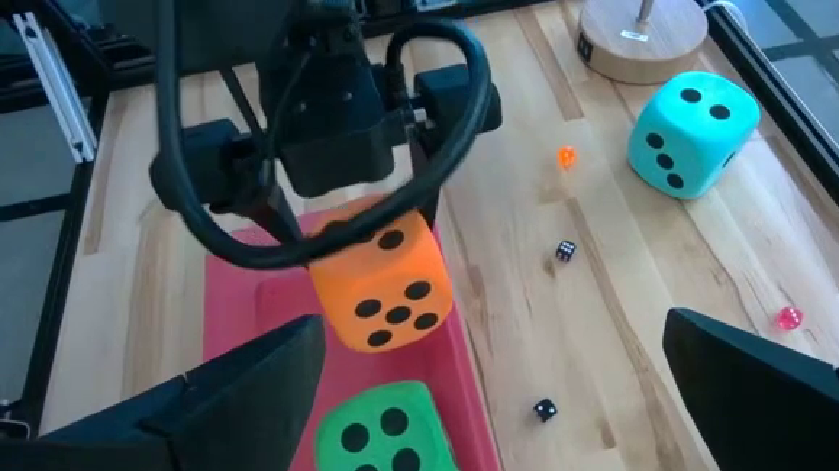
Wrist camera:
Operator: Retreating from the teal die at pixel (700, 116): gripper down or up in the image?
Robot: down
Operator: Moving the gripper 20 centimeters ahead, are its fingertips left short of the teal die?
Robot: yes
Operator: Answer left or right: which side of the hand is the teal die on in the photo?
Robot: right
